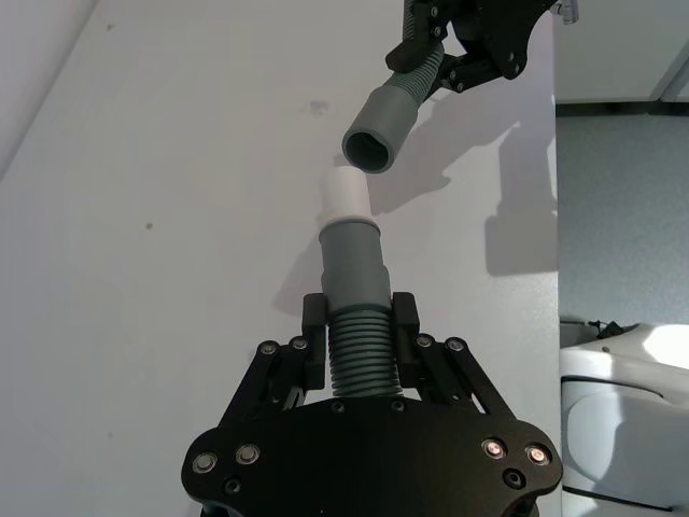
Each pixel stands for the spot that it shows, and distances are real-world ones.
Prompt: How far is the spot at (167, 208) located from the spot at (642, 293)? Roughly is fine.
Response: Roughly 92 centimeters.

Prompt: What depth would a depth sensor at the camera report for the spot at (642, 293)? Roughly is fine.
Response: Roughly 86 centimeters.

Prompt: Depth to the spot at (167, 208), please. Roughly is fine.
Response: Roughly 38 centimeters.

Prompt: What's the depth of the spot at (34, 472) in this frame? Roughly is fine.
Response: Roughly 27 centimeters.

Prompt: Based on this photo, what's the distance between the spot at (157, 220) and the spot at (231, 75)? Roughly is fine.
Response: Roughly 20 centimeters.

